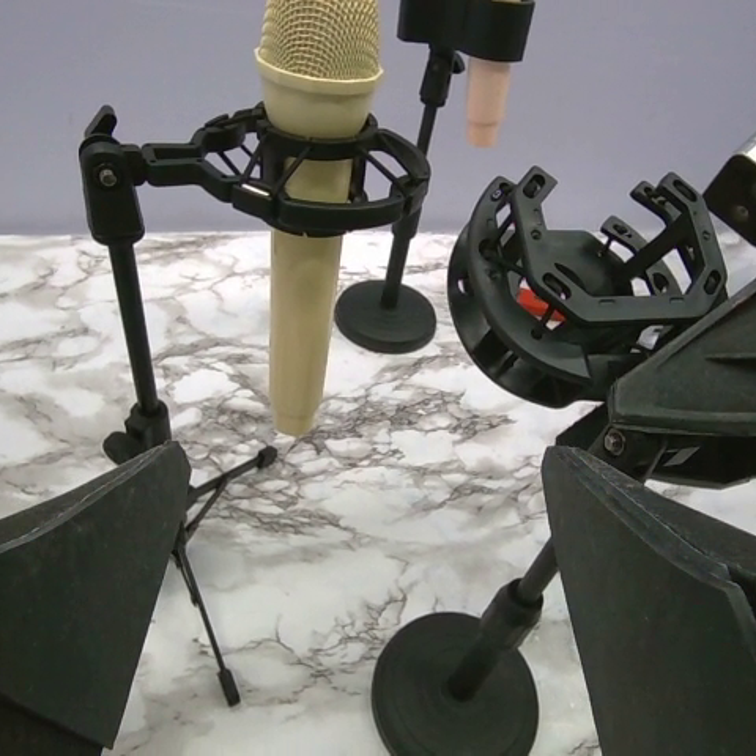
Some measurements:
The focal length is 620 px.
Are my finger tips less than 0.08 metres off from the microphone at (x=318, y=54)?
no
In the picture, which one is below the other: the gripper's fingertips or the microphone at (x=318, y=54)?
the gripper's fingertips
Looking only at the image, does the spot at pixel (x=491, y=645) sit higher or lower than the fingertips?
lower
